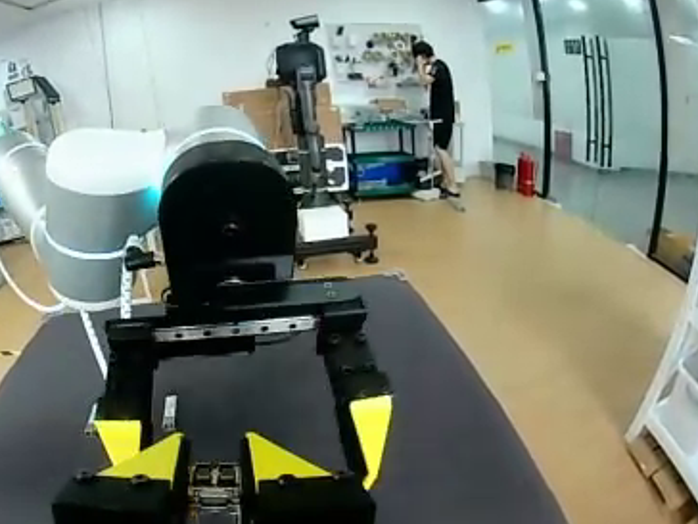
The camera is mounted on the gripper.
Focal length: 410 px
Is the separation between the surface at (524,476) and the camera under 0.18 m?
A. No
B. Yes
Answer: A
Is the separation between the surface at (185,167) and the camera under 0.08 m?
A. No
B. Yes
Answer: A
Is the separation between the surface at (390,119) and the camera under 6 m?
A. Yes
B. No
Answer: A
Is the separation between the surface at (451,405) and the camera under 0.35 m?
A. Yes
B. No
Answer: B
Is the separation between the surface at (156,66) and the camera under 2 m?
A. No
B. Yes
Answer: A
